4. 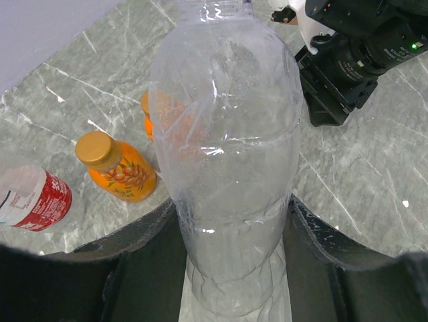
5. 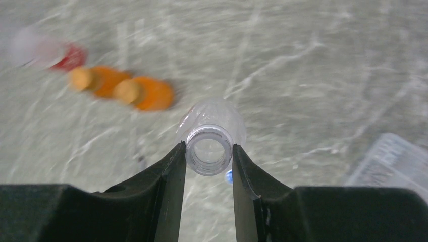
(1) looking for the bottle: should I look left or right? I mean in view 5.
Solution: Left.
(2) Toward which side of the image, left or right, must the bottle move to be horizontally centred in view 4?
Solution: Right.
